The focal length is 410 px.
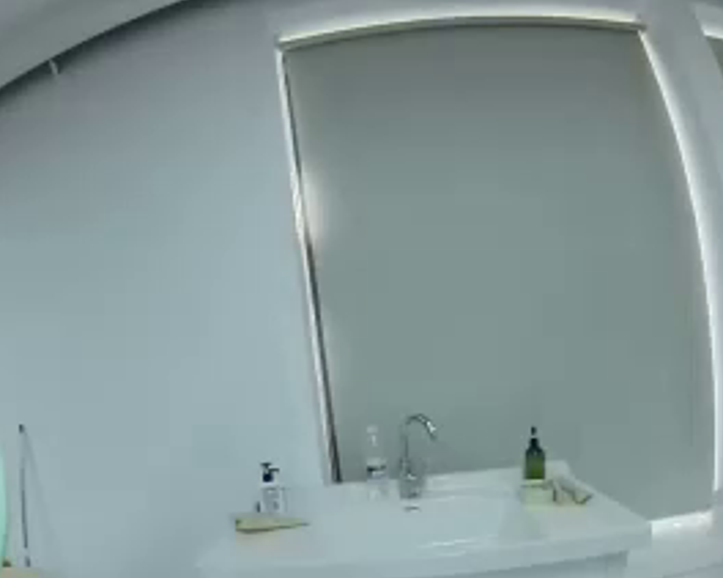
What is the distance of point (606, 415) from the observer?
1.371 meters

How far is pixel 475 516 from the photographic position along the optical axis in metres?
0.921

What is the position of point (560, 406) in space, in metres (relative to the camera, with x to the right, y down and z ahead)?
(0.724, 0.389, 1.390)

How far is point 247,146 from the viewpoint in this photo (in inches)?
57.90

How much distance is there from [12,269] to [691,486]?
9.568 feet

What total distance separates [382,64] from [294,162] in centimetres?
54.5

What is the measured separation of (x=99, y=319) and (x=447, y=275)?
1.278 meters

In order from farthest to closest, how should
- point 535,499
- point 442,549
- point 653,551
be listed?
point 653,551, point 535,499, point 442,549

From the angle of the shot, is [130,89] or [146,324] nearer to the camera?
[146,324]

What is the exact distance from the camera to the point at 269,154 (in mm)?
1459

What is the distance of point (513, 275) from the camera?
1.485 meters

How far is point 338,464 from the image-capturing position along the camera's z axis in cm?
141.2

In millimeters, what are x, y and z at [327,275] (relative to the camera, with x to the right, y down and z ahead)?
(-123, -52, 1534)

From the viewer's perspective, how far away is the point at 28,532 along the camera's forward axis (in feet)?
4.046

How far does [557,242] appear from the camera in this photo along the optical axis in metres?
1.494

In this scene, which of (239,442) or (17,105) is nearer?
(239,442)

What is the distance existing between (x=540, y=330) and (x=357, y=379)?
2.235 feet

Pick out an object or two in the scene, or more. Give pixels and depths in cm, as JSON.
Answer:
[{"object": "bottles", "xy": [535, 456], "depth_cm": 110.6}, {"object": "white vanity", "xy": [431, 538], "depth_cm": 80.7}]
